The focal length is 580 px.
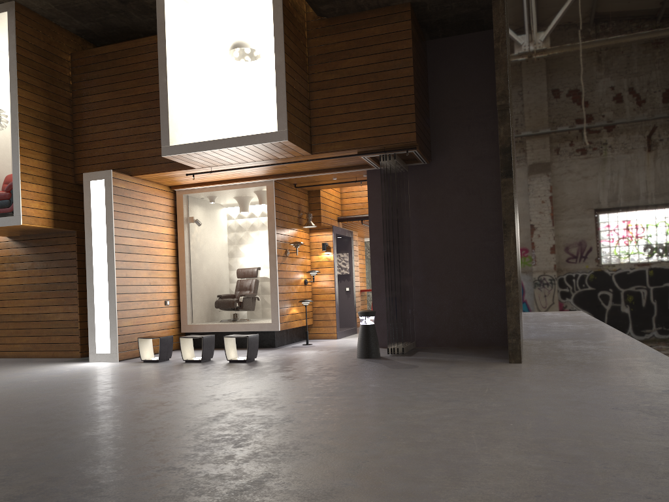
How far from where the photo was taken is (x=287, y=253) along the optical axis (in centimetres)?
1068

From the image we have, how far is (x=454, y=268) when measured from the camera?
9.45 metres

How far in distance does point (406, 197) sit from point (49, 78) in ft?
20.6

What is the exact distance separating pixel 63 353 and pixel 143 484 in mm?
7976

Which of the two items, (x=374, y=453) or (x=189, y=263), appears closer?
(x=374, y=453)

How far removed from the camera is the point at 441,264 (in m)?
9.51

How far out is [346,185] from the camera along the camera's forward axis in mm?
11511

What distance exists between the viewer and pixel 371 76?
8445mm

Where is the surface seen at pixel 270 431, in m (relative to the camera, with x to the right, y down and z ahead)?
(-0.46, 1.11, 4.22)

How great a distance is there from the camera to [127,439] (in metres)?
4.16

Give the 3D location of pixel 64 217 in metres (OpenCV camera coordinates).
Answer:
(-4.61, -1.06, 9.86)

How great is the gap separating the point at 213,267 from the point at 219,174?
250 cm

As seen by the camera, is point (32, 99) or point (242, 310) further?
point (242, 310)

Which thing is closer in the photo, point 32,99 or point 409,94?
point 409,94

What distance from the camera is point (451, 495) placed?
2801 millimetres

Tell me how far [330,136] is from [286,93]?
1.03m

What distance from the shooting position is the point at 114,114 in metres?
9.90

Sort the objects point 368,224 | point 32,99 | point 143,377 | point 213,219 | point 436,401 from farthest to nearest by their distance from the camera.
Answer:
point 368,224
point 213,219
point 32,99
point 143,377
point 436,401

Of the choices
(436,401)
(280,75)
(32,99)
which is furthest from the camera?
(32,99)

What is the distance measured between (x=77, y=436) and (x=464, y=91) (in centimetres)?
775

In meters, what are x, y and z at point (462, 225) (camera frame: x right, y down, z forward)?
(2.09, -0.88, 9.41)

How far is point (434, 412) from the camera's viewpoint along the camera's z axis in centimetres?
462

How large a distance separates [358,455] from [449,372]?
11.2 feet
